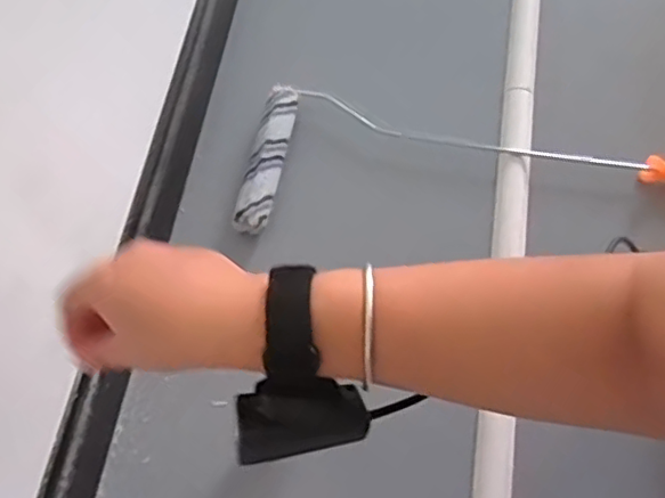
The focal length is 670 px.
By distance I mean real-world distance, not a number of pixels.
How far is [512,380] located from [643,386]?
0.060 m

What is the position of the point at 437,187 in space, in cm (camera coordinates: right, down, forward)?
(11.5, -6.8, 71.8)

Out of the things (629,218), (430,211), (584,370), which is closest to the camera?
(584,370)

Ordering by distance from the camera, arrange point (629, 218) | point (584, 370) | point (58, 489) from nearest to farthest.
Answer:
point (584, 370), point (58, 489), point (629, 218)

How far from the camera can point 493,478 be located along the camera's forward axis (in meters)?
0.579

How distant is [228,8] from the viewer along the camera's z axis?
29.82 inches

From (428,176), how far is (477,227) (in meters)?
0.083

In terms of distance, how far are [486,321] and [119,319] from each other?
0.632ft

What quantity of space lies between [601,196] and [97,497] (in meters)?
0.539

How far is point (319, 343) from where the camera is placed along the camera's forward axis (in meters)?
0.338

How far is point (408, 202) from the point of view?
0.738m

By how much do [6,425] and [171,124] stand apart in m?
0.309

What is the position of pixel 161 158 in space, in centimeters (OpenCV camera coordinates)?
(-16.4, -8.8, 64.2)

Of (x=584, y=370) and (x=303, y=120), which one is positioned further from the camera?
(x=303, y=120)

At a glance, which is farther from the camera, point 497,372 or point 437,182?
point 437,182

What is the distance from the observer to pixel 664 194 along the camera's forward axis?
0.654m

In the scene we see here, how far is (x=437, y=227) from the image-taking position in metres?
0.749

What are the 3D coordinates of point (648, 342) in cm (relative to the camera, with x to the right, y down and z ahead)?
(13.9, 4.0, 29.4)

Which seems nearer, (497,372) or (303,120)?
(497,372)

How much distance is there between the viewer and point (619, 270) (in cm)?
30.7

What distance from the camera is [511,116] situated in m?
0.732

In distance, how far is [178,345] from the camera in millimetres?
354

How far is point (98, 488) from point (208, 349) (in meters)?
0.325
